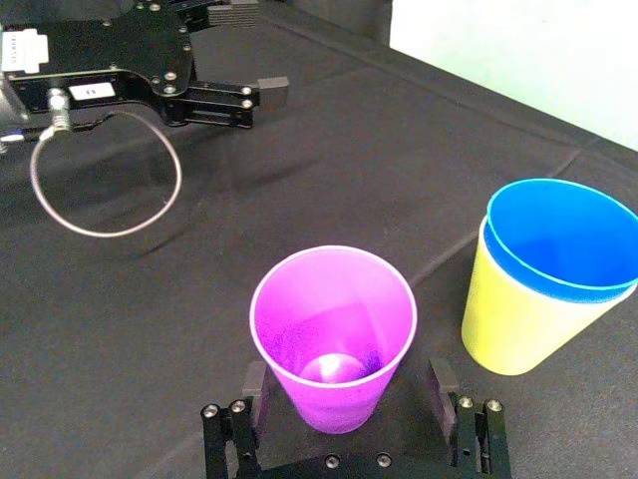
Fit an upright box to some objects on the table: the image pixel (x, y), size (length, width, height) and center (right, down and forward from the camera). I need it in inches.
1. purple plastic cup: [334, 324], [2.4, 2.3, 3.2], [0.3, 2.2, 7.1] in

